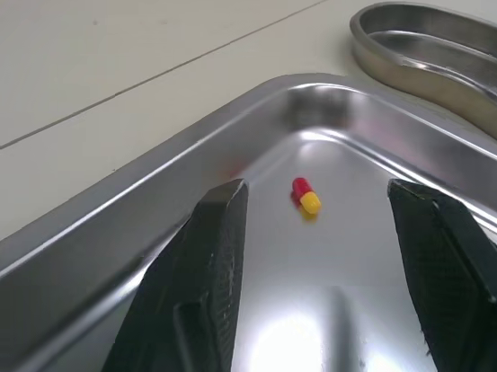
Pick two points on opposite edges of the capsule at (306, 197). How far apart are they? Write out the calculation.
Real size ≈ 1.8 cm
Edge pixels: (295, 180), (317, 213)
Size in pixels = √((317 − 295)² + (213 − 180)²) = 40 px
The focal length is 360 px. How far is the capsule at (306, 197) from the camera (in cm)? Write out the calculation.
Distance = focal length × real size / size in pixels = 360 × 1.8 / 40 = 16.2 cm
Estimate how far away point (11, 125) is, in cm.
17.5
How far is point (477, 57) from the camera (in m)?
0.269
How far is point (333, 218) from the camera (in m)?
0.157
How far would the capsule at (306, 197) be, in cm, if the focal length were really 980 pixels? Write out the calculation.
Distance = focal length × real size / size in pixels = 980 × 1.8 / 40 = 44.1 cm
